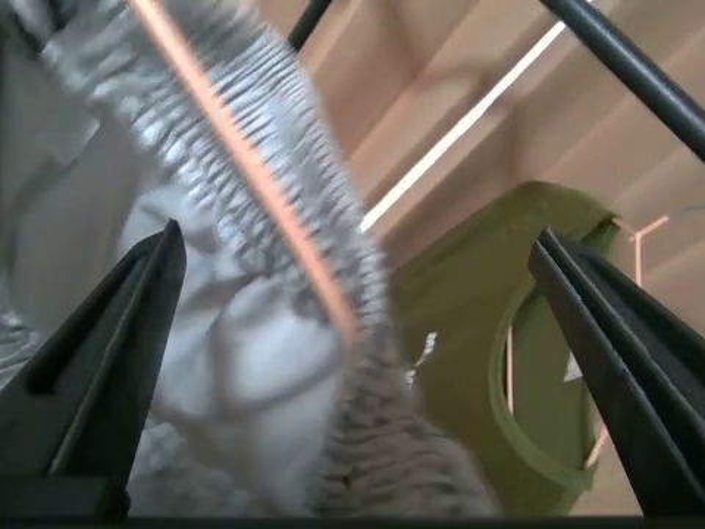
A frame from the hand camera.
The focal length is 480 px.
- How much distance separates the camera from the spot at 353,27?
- 0.648 m
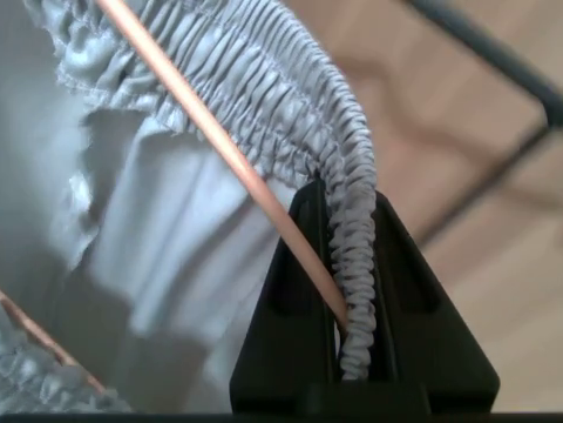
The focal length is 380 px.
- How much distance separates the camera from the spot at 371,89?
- 0.637 m
